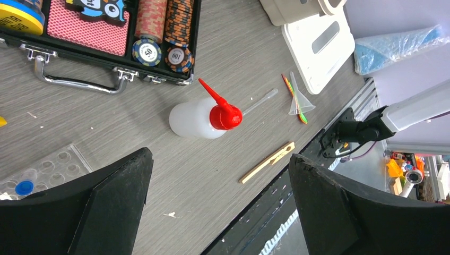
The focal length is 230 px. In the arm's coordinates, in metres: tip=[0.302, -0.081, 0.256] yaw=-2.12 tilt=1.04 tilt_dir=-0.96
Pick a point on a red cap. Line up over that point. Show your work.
Red cap: at (225, 114)
Spot straight below the gripper: (132, 144)
Offset right in the picture ≈ 0.078 m
Offset up in the picture ≈ 0.039 m
Picture right, in the arm's axes = (cos(yaw), sin(yaw)) = (cos(-2.12), sin(-2.12)) = (-0.522, -0.853)
Picture up, in the arm's axes = (-sin(yaw), cos(yaw)) = (0.853, -0.522)
Move = offset right * picture right + offset up * picture up = 0.078 * (-0.522, -0.853) + 0.039 * (0.853, -0.522) = (-0.007, -0.087) m
Goal = tip + move = (0.302, -0.081) + (-0.007, -0.087) = (0.295, -0.168) m
Length of the move = sqrt((-0.007)^2 + (-0.087)^2) = 0.087 m
Lined up before moving (within 0.02 m)? 0.087 >= 0.02, so no
